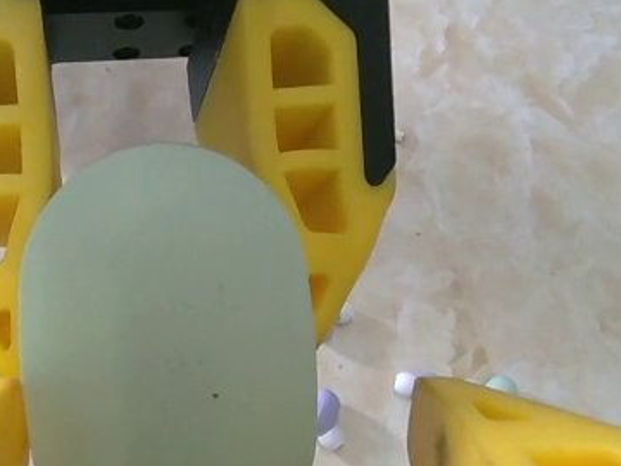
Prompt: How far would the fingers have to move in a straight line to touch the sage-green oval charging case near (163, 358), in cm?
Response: 1.6 cm

